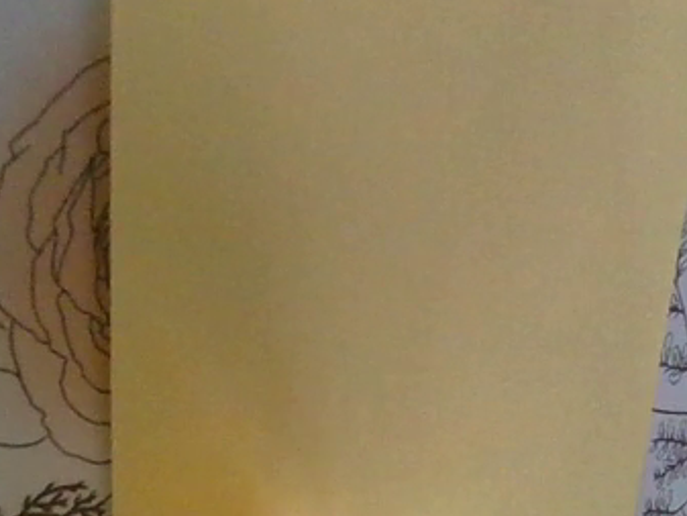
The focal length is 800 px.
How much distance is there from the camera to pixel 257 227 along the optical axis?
7.8 cm

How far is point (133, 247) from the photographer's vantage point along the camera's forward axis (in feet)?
0.234

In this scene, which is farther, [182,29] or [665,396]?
[665,396]

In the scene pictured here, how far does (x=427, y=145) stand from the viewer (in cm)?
9.0

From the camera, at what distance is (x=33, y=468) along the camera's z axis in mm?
70

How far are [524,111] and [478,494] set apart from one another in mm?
52

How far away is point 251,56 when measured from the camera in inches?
2.93

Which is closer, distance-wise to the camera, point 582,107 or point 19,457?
point 19,457

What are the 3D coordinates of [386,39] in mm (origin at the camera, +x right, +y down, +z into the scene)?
(4, -23, 84)

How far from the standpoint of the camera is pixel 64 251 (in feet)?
0.223

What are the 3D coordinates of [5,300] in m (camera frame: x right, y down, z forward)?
(-0.028, 0.004, 0.065)

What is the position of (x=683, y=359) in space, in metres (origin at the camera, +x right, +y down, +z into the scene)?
(0.060, 0.018, 0.143)

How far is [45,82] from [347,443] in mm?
52

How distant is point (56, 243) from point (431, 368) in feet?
0.162

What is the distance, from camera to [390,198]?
3.48 inches

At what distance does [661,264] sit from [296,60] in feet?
0.254

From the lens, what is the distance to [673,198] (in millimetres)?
126

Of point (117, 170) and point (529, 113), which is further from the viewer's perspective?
point (529, 113)

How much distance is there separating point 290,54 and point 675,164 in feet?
0.243

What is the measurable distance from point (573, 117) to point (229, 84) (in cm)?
5.2

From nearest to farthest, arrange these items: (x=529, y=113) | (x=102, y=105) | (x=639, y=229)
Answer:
(x=102, y=105) < (x=529, y=113) < (x=639, y=229)

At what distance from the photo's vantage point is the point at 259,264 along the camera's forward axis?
0.261ft

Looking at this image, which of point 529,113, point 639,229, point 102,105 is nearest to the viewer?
point 102,105
